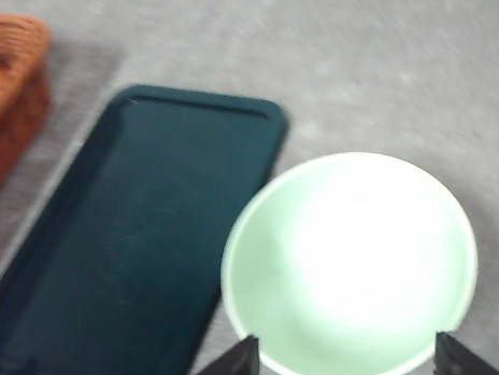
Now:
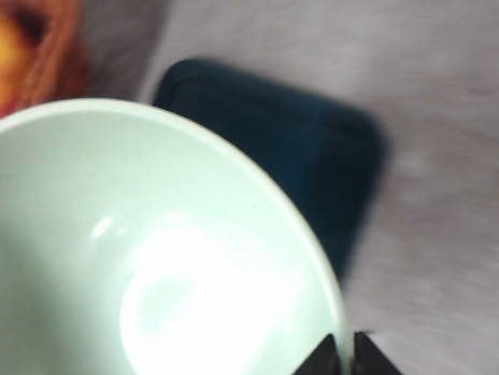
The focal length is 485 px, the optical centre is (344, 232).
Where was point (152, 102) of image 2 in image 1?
[100, 118]
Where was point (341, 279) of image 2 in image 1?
hidden
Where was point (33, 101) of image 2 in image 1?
[2, 93]
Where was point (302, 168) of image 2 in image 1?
[221, 145]
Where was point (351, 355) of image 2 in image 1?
on the gripper
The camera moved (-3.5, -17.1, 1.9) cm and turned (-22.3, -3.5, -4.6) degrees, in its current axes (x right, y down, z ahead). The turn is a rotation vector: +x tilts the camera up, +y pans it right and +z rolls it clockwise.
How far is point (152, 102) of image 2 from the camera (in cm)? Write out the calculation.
Match in image 1: (100, 118)
Lens distortion: small
Corrected for the turn = (100, 118) rotated by (22.3, 3.5, 4.6) degrees = (112, -130)
Disparity in y = -130 - 102 = -232 px
Pixels from centre = -130 - 232 = -362 px
Depth = (focal length × move down - pixels from centre × move ahead) / disparity = (485 × (-17.1) - (-362) × 1.9) / (-232) = (-8293.5 - (-687.8)) / (-232) = -7605.7 / (-232) = 32.8 cm
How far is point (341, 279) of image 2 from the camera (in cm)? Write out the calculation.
Match in image 1: hidden, so can't triangulate
Depth ≈ 29.7 cm
